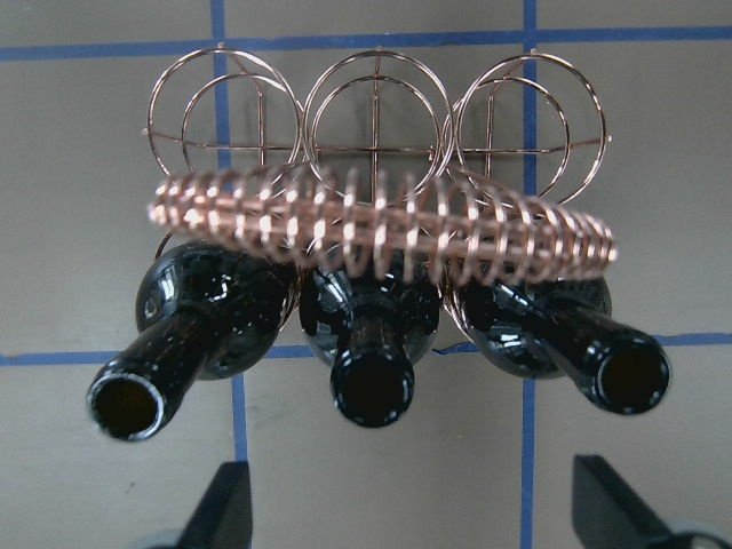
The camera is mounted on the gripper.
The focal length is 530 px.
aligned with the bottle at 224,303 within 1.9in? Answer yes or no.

no

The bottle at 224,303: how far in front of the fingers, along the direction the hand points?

About 3.1in, forward only.

